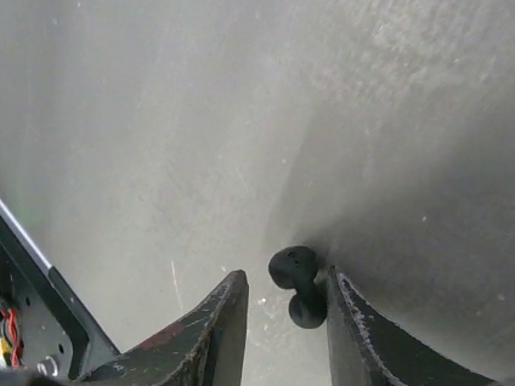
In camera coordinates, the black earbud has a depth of 14.9 centimetres.
